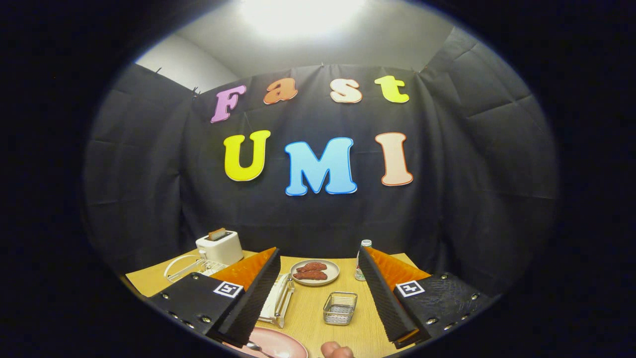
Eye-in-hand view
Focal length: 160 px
(1) Which sits in front relative to the camera, the white toaster at pixel <219, 247> or the spot at <205, 89>?
A. the spot at <205, 89>
B. the white toaster at pixel <219, 247>
Solution: B
(2) How far do you reckon the white toaster at pixel <219, 247> is from the spot at <410, 206>?
A. 899mm
B. 219mm
C. 444mm
D. 108mm
Solution: A
(3) depth from camera for the spot at <248, 208>
A. 489mm
B. 818mm
C. 1370mm
D. 2294mm
Solution: B
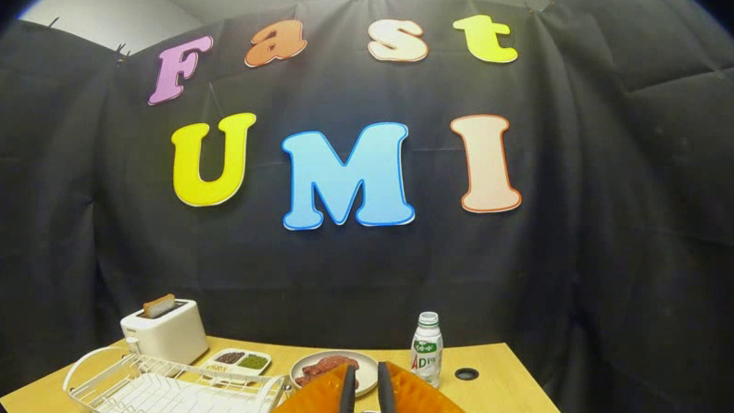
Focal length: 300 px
(4) Which sits in front relative to the camera, the spot at <167, 389> or the spot at <468, 41>?
A. the spot at <167, 389>
B. the spot at <468, 41>
Solution: A
(5) How far do you reckon the spot at <468, 41> is from the spot at <242, 179>?
A. 424mm
B. 210mm
C. 104mm
D. 858mm
Solution: D
(6) depth from camera for the spot at <242, 179>
A. 830mm
B. 412mm
C. 585mm
D. 290mm
Solution: A
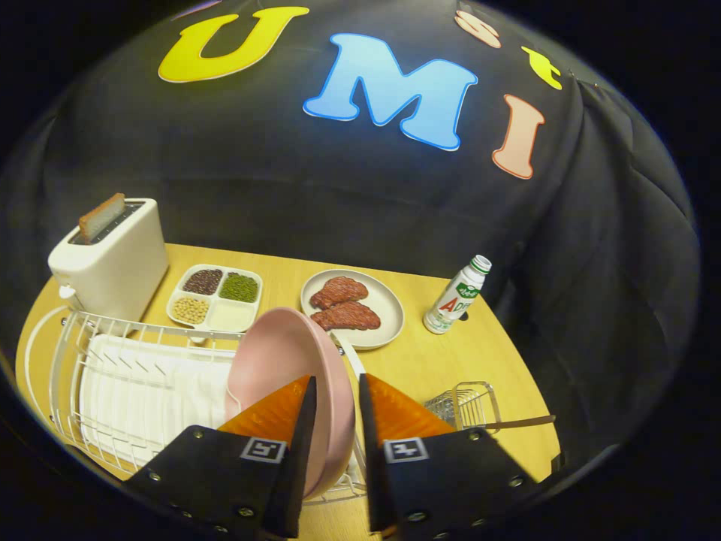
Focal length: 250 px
(7) Which sits in front relative to the camera, the spot at <508, 324> or the spot at <510, 360>?
A. the spot at <510, 360>
B. the spot at <508, 324>
Solution: A
(8) How far do you reckon the spot at <339, 189> is from the spot at <510, 360>?
A. 122mm
B. 604mm
C. 208mm
D. 354mm
Solution: B
(9) depth from camera for the spot at <410, 382>
A. 366mm
B. 173mm
C. 39mm
D. 82mm
Solution: A
